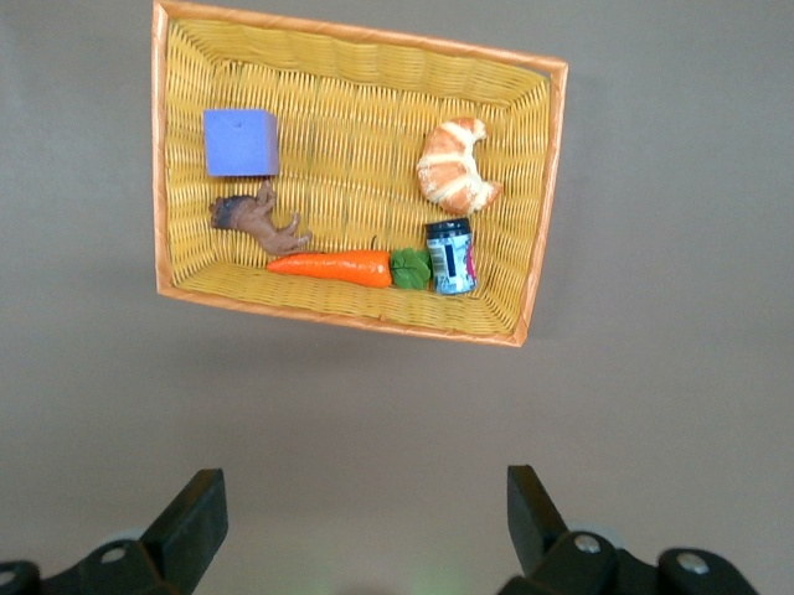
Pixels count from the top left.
In this wrist-cam shot, is the yellow basket seen at (360,35) on the left or the right side of the fingers?
left
How far forward is the yellow basket seen at (360,35), measured from the fingertips along where the gripper points in cm? Leave out the unit.
31.1
How much higher or lower than the tool line is the yellow basket seen at (360,35), as seen by the wrist camera in cm? Leave out the unit. Use signs: + is up.
27.0
